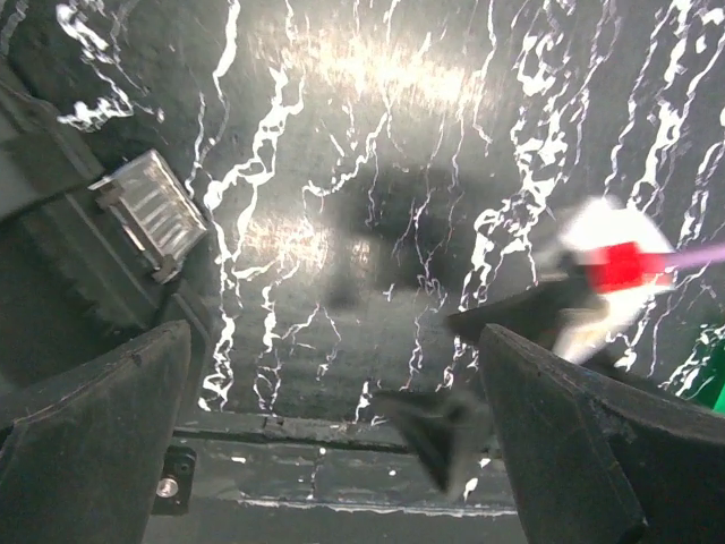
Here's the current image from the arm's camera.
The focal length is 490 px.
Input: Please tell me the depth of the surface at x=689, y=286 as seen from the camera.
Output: 48.0 centimetres.
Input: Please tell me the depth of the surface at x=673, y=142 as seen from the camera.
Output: 42.3 centimetres.
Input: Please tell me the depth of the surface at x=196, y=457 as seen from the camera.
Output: 43.1 centimetres.
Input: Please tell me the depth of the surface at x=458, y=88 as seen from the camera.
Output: 36.8 centimetres.
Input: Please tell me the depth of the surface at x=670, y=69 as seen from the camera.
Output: 40.0 centimetres.
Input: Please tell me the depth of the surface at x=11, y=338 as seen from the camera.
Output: 17.7 centimetres.
